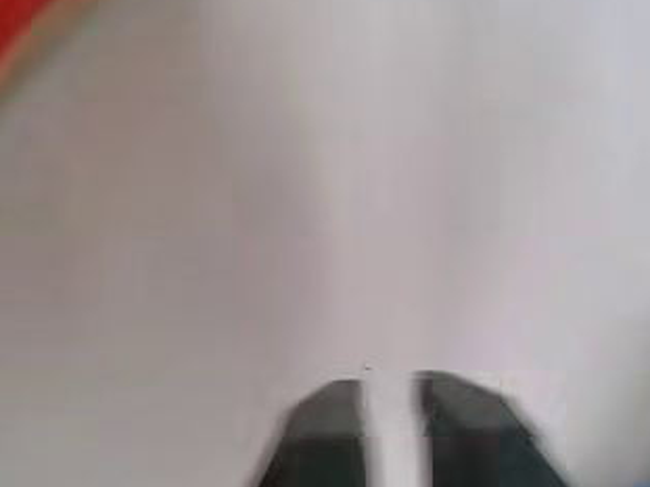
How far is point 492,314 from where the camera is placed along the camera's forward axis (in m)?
0.159

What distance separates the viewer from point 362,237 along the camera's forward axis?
0.161 m

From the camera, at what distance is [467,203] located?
6.62 inches

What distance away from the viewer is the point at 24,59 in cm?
16.1

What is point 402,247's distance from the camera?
6.37 inches

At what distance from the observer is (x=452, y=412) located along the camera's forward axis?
8.2 cm

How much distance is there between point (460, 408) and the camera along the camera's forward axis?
84 mm

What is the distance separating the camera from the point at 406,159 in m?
0.169

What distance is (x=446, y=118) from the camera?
0.175m
